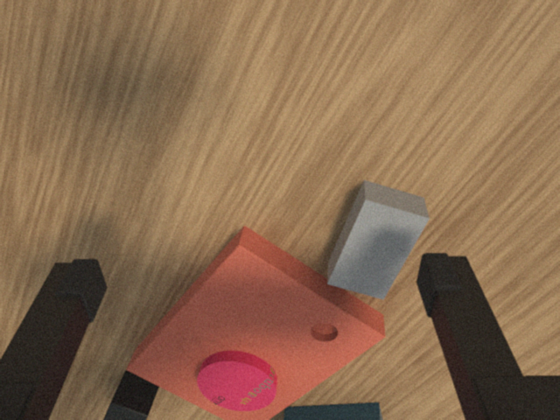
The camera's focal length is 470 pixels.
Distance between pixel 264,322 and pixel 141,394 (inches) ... 4.2
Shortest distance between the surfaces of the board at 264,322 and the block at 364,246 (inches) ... 0.3
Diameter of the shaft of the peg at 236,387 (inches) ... 1.7
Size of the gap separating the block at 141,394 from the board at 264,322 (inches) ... 0.7
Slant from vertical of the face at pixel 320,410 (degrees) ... 0
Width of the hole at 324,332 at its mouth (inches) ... 0.5
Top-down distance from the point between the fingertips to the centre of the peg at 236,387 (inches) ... 4.4
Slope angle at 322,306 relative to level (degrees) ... 0
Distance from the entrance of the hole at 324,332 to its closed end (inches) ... 0.2
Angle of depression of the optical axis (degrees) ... 55
